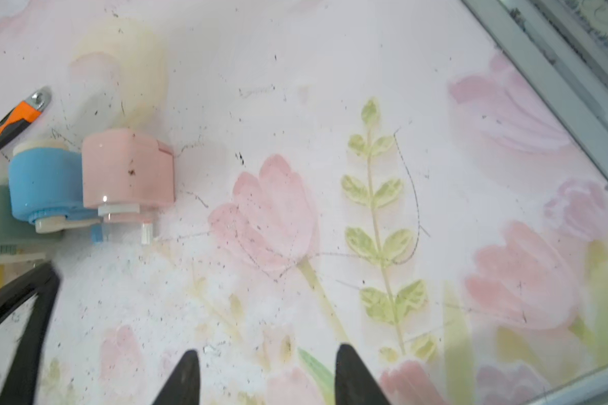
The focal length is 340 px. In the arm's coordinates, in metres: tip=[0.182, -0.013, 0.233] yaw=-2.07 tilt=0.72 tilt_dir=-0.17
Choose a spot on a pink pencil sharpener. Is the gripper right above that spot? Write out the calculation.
Pink pencil sharpener: at (129, 182)
Spot straight below the gripper: (332, 285)
Offset right in the picture ≈ -0.165 m
Offset up in the picture ≈ 0.081 m
Picture right, in the arm's axes = (cos(yaw), sin(yaw)) = (cos(-2.07), sin(-2.07)) = (-0.479, -0.878)
Picture up, in the arm's axes = (-sin(yaw), cos(yaw)) = (0.878, -0.479)
Move = offset right × picture right + offset up × picture up = -0.165 × (-0.479, -0.878) + 0.081 × (0.878, -0.479) = (0.150, 0.106) m
New position = tip + move = (0.182, -0.013) + (0.150, 0.106) = (0.332, 0.093) m
Length of the move = √(0.150² + 0.106²) = 0.184 m
Lined up (within 0.02 m)? 0.184 ≥ 0.02, so no
